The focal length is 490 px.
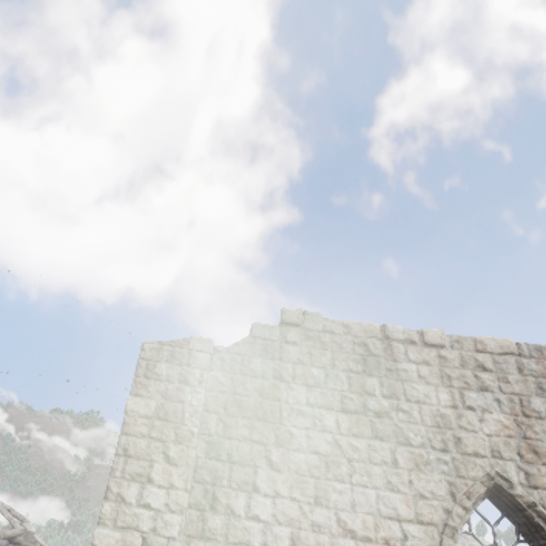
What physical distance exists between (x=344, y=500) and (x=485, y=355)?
160 inches

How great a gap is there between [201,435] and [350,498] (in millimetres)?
2637

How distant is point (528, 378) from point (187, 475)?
6.51m

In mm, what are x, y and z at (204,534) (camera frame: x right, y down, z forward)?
(-1079, 4119, 7253)

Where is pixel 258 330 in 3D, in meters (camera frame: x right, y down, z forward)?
(-0.35, 1.23, 9.74)

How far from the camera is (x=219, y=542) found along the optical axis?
7.22 meters

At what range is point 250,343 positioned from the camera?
9561 mm

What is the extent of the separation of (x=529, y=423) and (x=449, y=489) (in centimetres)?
201

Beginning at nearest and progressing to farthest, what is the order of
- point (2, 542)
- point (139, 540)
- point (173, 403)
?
point (139, 540), point (173, 403), point (2, 542)

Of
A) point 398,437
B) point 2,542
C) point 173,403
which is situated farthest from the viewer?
point 2,542

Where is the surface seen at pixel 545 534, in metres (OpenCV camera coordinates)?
(4.15, 4.15, 8.09)

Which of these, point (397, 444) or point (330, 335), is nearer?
point (397, 444)

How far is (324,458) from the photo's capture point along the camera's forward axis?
832 cm

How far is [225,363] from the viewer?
9209 millimetres

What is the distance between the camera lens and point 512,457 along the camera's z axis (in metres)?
8.76

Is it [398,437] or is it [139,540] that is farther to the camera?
[398,437]

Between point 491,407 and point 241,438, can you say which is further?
point 491,407

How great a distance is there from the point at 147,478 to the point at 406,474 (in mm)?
4283

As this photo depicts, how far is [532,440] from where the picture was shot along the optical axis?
29.5 ft

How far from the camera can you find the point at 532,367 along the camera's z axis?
32.6 feet

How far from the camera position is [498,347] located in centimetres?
1012

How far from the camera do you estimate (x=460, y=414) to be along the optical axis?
9192mm

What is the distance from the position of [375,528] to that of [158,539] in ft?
11.2
